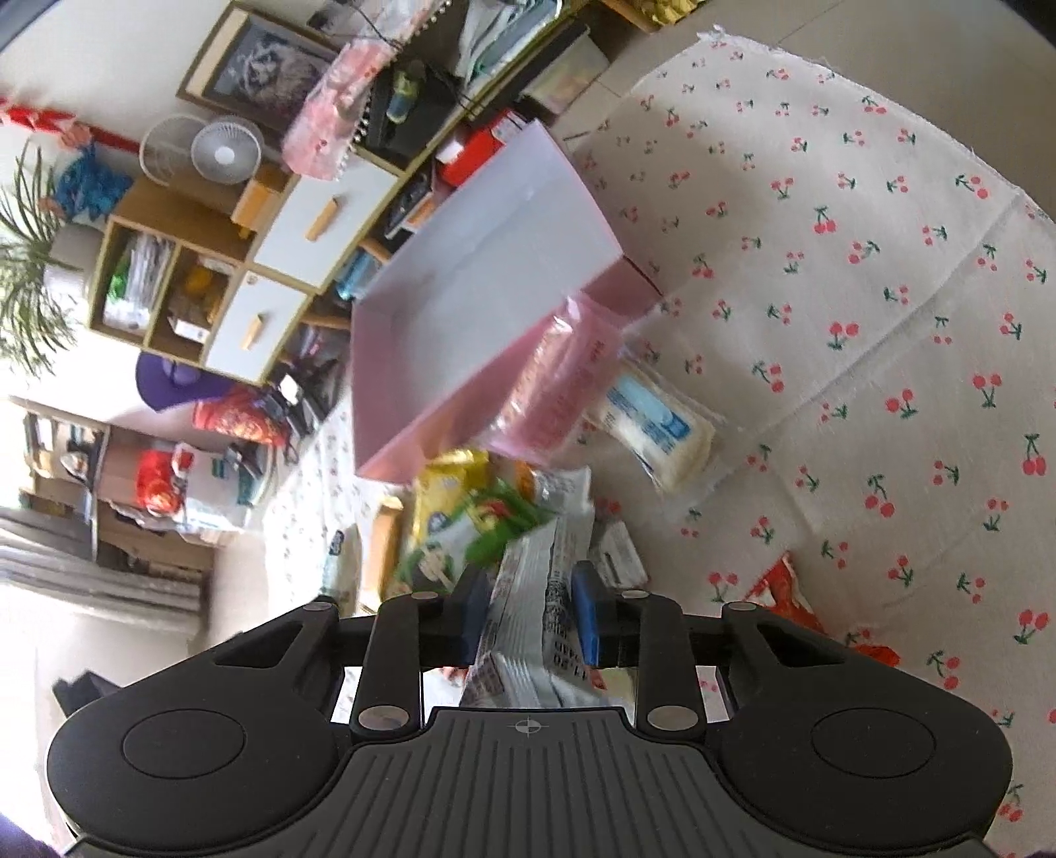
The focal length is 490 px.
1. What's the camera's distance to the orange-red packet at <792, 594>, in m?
0.17 m
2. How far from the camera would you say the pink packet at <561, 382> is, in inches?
10 in
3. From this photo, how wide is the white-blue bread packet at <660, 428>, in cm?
3 cm
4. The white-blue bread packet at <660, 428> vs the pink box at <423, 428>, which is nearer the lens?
the white-blue bread packet
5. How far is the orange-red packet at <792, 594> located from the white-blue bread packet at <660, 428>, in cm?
10 cm
